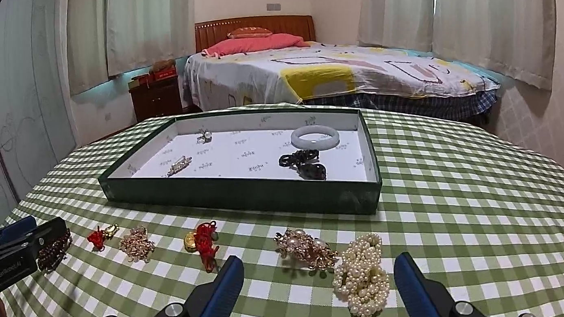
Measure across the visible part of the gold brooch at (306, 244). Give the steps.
Physical size ≈ 2.1 cm
Endpoints: (299, 261), (311, 235)
Size in pixels = √((311 - 299)² + (261 - 235)²) = 29 px
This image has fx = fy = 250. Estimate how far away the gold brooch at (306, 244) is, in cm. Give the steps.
Depth = focal length × physical size / size in pixels = 250 × 2.1 / 29 = 18.1 cm
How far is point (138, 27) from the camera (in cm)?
143.0
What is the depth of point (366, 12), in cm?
172.6
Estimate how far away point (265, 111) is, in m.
0.379
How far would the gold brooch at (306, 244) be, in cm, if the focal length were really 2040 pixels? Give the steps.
Depth = focal length × physical size / size in pixels = 2040 × 2.1 / 29 = 147.7 cm
